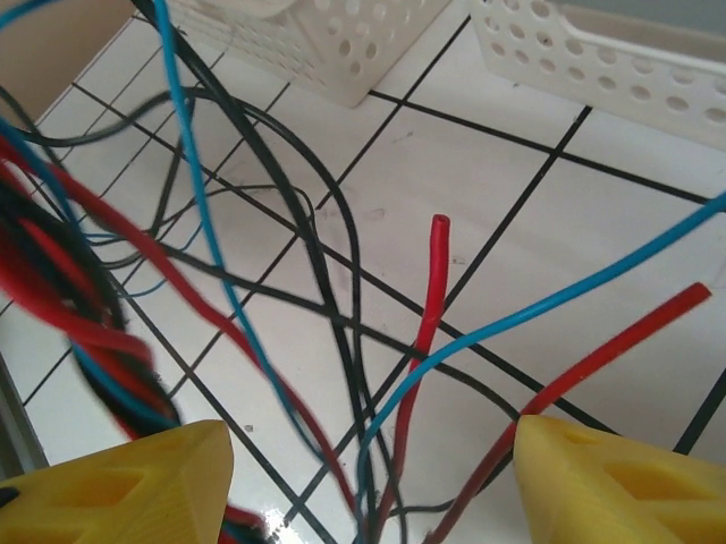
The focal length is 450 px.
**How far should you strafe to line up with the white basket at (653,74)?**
10.9cm right.

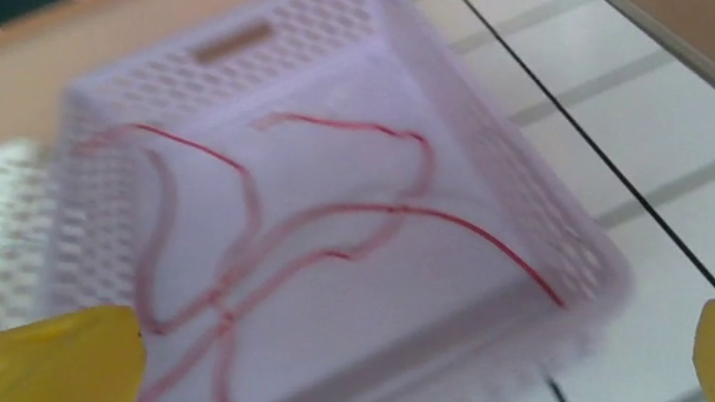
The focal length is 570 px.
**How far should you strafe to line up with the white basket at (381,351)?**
1.5cm left.

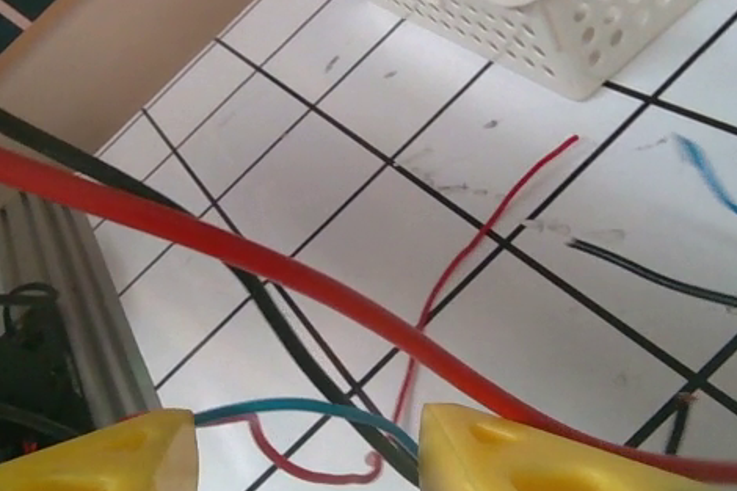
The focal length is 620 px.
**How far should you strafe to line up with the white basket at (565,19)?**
11.9cm right.

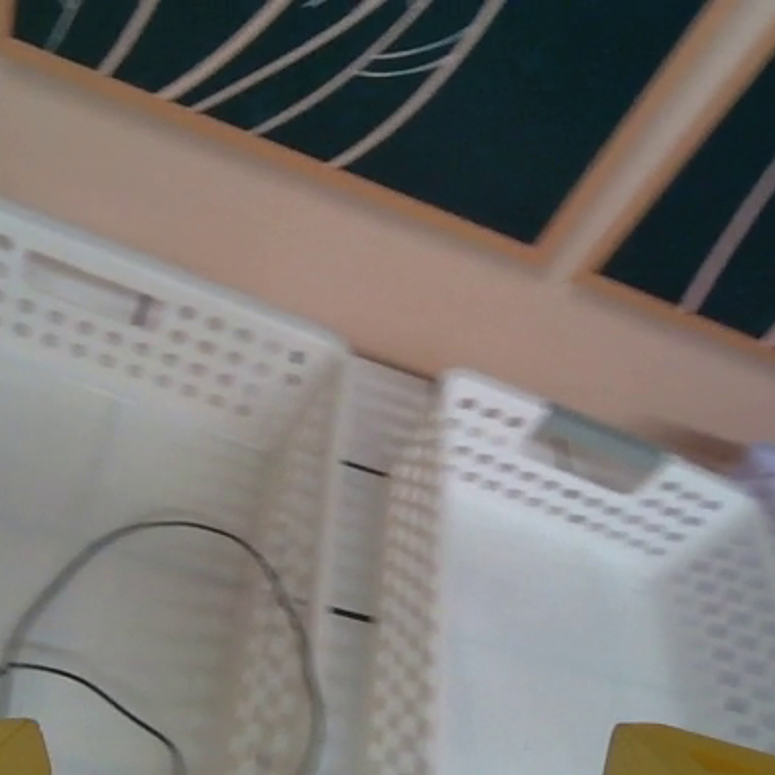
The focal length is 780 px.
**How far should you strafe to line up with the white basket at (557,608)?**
13.5cm right.

